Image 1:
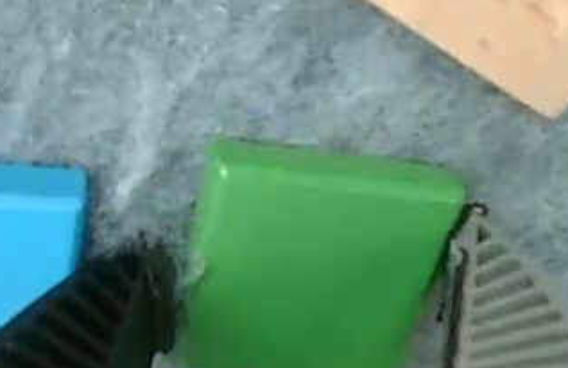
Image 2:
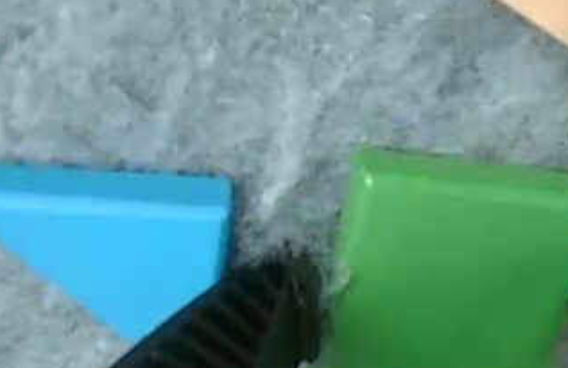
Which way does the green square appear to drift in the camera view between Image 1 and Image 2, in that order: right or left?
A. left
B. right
B

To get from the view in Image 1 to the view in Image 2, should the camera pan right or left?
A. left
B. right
A

